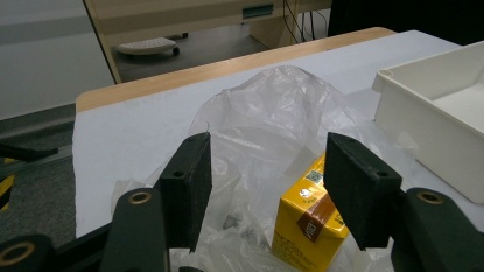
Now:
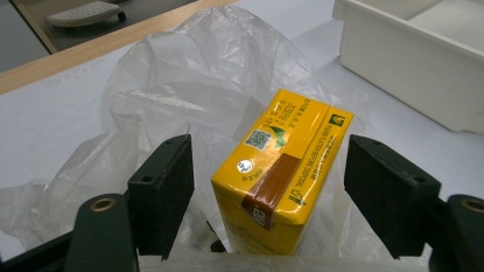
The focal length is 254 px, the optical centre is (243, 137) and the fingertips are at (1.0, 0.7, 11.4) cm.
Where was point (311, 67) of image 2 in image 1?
[356, 116]
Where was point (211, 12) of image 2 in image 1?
[274, 71]
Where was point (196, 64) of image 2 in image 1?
[261, 114]
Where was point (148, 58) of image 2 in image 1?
[224, 107]
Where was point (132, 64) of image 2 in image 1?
[211, 110]
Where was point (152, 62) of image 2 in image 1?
[227, 110]
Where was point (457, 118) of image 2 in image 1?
[476, 192]
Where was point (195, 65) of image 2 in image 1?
[260, 115]
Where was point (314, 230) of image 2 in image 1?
[340, 265]
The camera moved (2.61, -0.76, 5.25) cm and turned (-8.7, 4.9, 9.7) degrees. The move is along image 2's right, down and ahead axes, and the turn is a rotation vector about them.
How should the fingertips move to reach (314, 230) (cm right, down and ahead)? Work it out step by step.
Match in image 1: (340, 265)
Lens distortion: small
Corrected for the turn = (340, 265) rotated by (8.7, -4.9, -9.7) degrees = (326, 202)
Parallax in y = 202 - 230 = -28 px
Pixels from centre = 202 - 137 = 65 px
Depth = (focal length * move down - pixels from centre * move ahead) / parallax = (254 * (-0.76) - 65 * 5.25) / (-28) = (-193.04 - 341.25) / (-28) = -534.29 / (-28) = 19.1 cm
Right of the camera = (x - centre x) * depth / focal length = (314 - 243) * 19.1 / 254 = 5.3 cm
Down from the camera = (y - centre y) * depth / focal length = (230 - 137) * 19.1 / 254 = 7.0 cm
From the fingertips = (right, down, depth) - fingertips = (5.3, 7.0, 19.1) - (1.0, 0.7, 11.4) = (4.3, 6.3, 7.7) cm
If I closed now, would that point be between the fingertips? no
